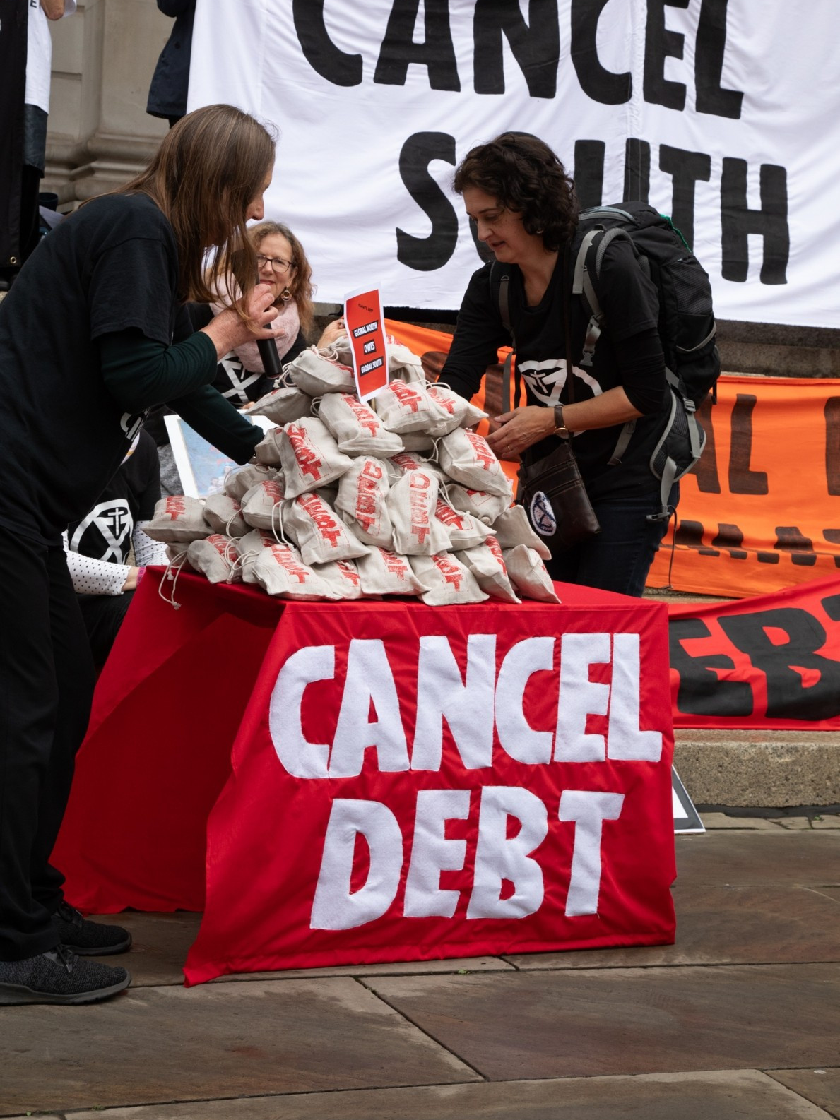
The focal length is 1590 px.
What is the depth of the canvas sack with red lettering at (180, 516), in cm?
387.7
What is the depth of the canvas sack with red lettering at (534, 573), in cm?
383.4
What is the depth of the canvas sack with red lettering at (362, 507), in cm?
360.4
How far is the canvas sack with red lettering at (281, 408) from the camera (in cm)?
377.3
